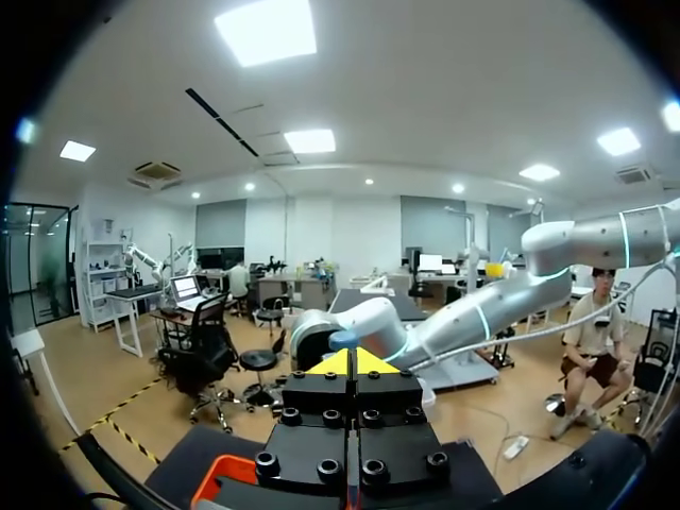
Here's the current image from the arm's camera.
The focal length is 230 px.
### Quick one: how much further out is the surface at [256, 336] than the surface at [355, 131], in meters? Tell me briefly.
by 0.53 meters

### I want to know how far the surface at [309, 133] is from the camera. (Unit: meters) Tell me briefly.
Close to 2.29 meters.

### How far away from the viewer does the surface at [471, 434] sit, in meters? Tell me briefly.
1.05 meters, roughly.

